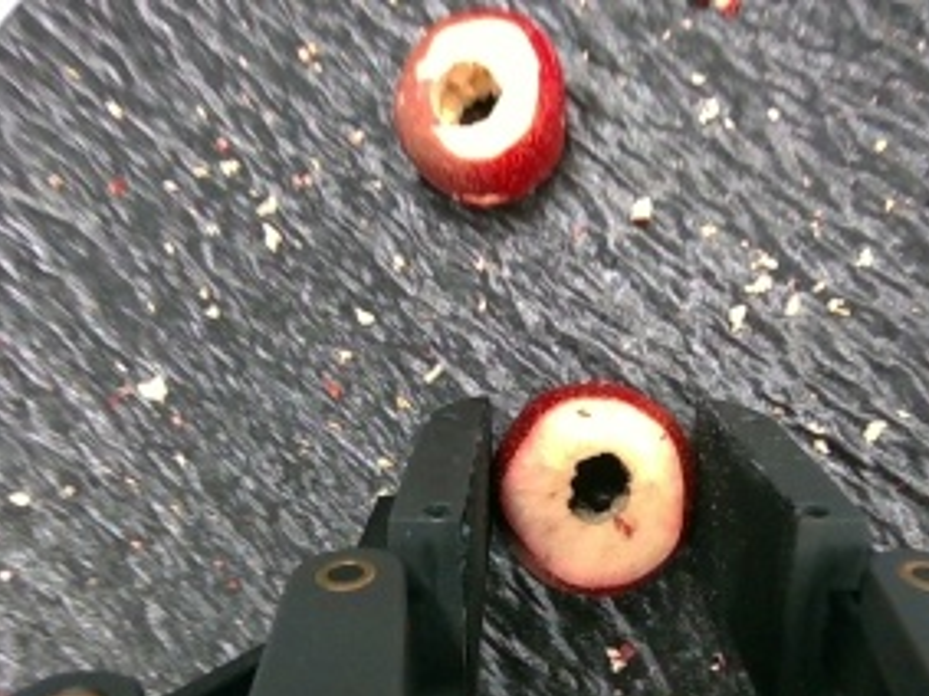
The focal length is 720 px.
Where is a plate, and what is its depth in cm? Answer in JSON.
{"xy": [904, 247], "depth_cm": 11.2}
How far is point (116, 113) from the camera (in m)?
0.13
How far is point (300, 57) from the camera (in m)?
0.13
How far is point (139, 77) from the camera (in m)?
0.13
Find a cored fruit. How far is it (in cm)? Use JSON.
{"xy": [592, 487], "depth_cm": 8.8}
